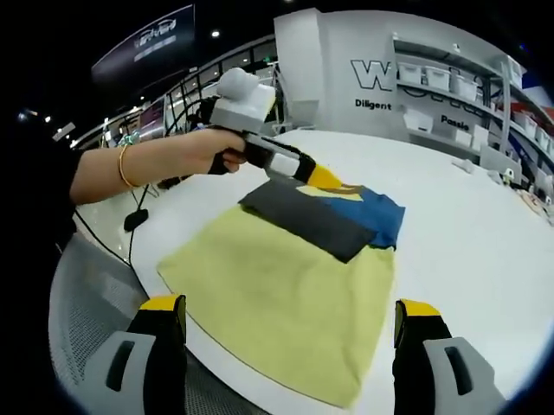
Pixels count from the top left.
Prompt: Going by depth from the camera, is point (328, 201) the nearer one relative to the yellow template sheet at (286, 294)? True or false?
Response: false

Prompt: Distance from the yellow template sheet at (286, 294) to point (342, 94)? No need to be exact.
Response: 278 centimeters

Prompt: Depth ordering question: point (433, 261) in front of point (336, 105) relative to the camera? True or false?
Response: true

